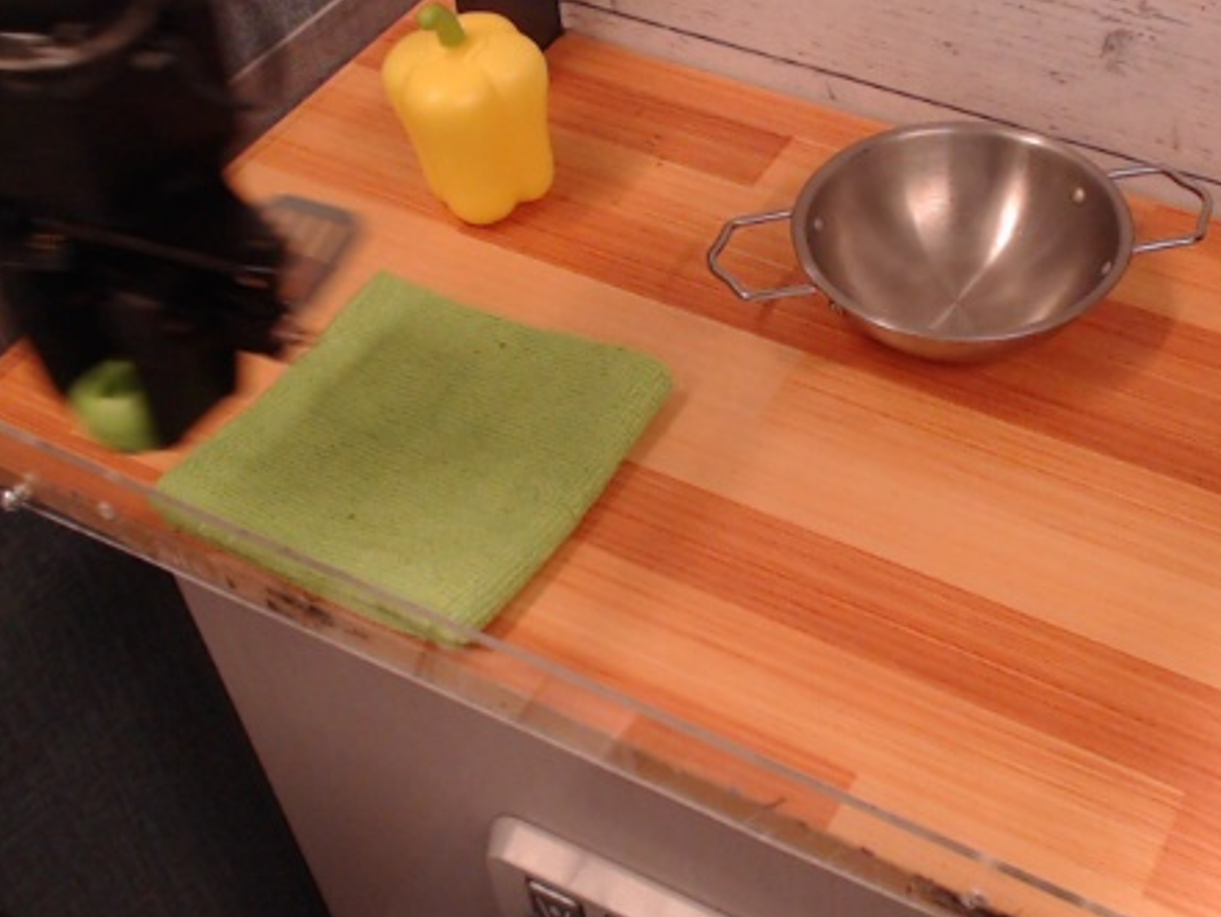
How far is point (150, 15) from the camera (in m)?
0.345
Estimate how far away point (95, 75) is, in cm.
33.7
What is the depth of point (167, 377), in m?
0.375
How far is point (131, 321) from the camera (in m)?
0.367
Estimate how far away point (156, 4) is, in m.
0.346
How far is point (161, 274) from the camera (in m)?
0.366
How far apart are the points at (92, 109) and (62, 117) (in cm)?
0.6
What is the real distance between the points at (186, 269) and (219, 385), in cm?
4.3
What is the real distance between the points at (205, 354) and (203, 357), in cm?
0.1
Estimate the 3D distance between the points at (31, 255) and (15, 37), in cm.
6.6
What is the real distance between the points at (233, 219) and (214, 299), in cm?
2.0
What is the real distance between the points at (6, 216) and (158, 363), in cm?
5.0
